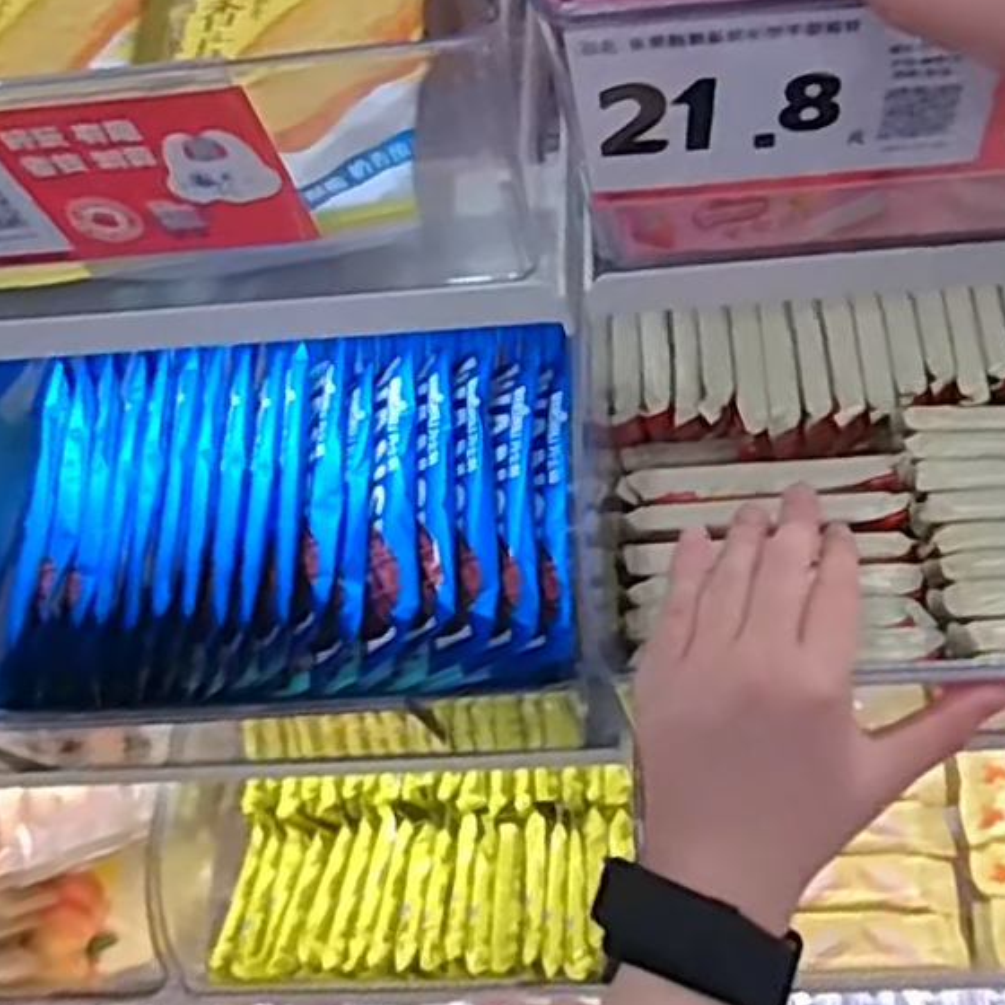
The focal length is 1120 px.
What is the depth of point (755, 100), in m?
0.267
